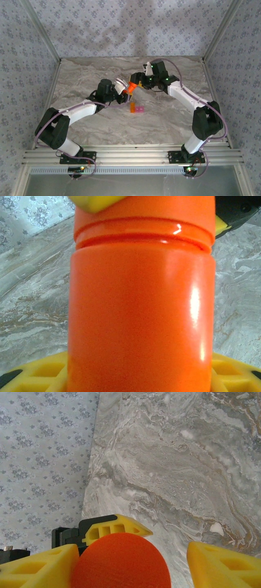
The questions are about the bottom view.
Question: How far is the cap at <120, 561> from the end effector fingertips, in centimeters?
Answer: Around 1.5 centimeters, I'd say.

